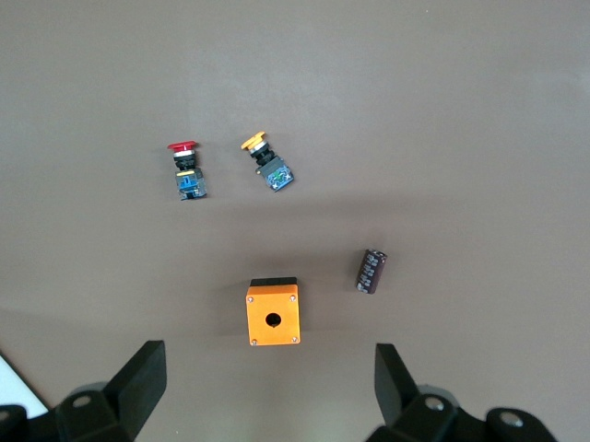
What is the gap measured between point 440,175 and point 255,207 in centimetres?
27.5

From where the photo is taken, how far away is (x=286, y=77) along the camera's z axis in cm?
48.9

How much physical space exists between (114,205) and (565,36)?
0.677 metres

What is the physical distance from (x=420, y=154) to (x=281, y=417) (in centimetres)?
49.2

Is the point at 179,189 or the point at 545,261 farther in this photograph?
the point at 545,261

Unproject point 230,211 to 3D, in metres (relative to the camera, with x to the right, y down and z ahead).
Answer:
(-0.098, -0.016, 0.530)

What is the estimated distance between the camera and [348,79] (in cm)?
49.1

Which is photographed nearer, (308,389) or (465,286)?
(465,286)

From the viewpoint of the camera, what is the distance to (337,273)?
0.554 metres

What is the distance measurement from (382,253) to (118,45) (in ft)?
1.539

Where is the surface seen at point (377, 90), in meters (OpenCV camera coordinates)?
(0.111, -0.183, 0.494)

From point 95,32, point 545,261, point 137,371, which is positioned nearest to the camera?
point 137,371

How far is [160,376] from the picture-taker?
0.473ft

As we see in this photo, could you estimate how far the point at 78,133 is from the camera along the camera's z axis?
19.76 inches

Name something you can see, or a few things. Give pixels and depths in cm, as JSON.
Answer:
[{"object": "orange-capped button", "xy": [268, 160], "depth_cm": 49.3}, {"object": "orange box", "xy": [272, 314], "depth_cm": 51.4}, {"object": "red-capped button", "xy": [186, 170], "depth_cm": 48.5}]

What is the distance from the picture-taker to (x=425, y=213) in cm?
53.4

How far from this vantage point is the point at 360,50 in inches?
18.98

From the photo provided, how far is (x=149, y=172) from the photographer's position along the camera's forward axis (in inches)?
20.30
